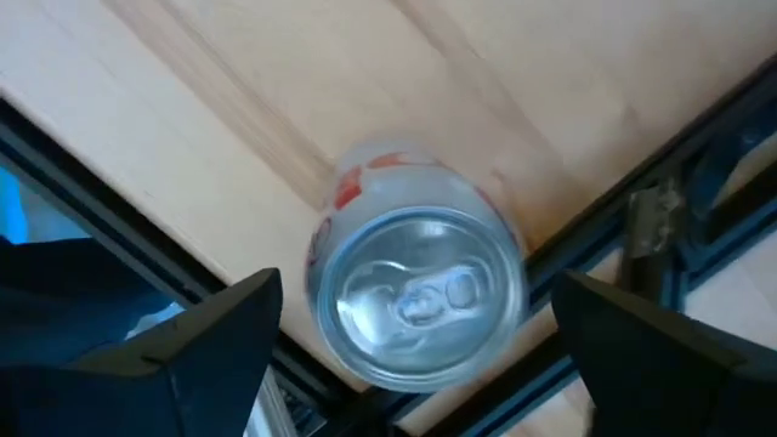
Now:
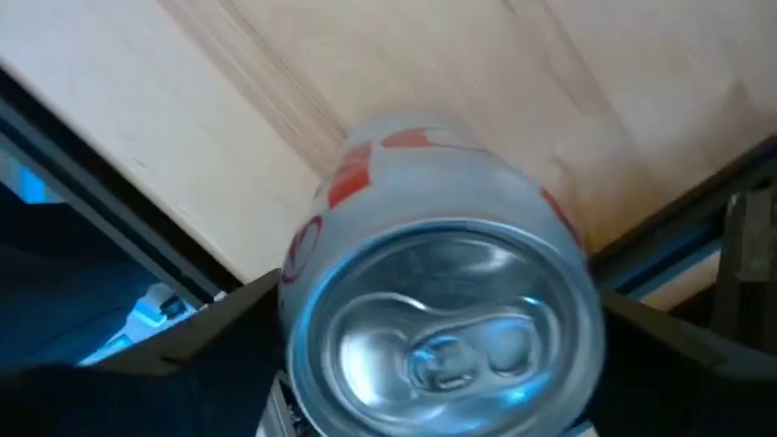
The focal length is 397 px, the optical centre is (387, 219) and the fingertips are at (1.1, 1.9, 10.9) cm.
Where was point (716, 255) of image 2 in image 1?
[622, 246]
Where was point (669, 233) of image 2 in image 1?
[589, 228]
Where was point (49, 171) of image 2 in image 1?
[71, 206]
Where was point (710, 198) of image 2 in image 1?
[619, 197]
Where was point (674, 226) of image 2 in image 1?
[593, 222]
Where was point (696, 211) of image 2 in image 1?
[609, 209]
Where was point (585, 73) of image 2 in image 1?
[511, 102]
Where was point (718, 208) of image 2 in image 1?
[623, 204]
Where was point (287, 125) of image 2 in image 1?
[278, 162]
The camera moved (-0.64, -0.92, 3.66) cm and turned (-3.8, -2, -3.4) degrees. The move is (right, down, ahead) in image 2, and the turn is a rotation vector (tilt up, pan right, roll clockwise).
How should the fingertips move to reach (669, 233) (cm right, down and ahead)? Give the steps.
Match in image 1: (589, 228)
Lens distortion: small
Without the rotation = (589, 228) rotated by (3.8, 2, 3.4) degrees = (607, 214)
Disparity in x = 607 - 669 = -62 px
Pixels from centre = 607 - 387 = 220 px
Depth = (focal length × move right - pixels from centre × move ahead) / disparity = (397 × (-0.64) - 220 × 3.66) / (-62) = (-254.08 - 805.2) / (-62) = -1059.28 / (-62) = 17.1 cm
Right of the camera ≈ 12.3 cm
Down from the camera ≈ 0.6 cm
From the fingertips = (right, down, depth) - fingertips = (12.3, 0.6, 17.1) - (1.1, 1.9, 10.9) = (11.2, -1.3, 6.2) cm
Is that point where the fingertips would close? no
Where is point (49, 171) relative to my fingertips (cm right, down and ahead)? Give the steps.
Match in image 1: (71, 206)
Lens distortion: small
Without the rotation = (71, 206) rotated by (3.8, 2, 3.4) degrees = (93, 162)
Disparity in x = 93 - 49 = 44 px
Pixels from centre = 93 - 387 = -294 px
Depth = (focal length × move right - pixels from centre × move ahead) / disparity = (397 × (-0.64) - (-294) × 3.66) / 44 = (-254.08 - (-1076.04)) / 44 = 821.96 / 44 = 18.7 cm
Right of the camera ≈ -16.2 cm
Down from the camera ≈ -2.3 cm
From the fingertips = (right, down, depth) - fingertips = (-16.2, -2.3, 18.7) - (1.1, 1.9, 10.9) = (-17.3, -4.2, 7.8) cm
Is that point where the fingertips would close? no
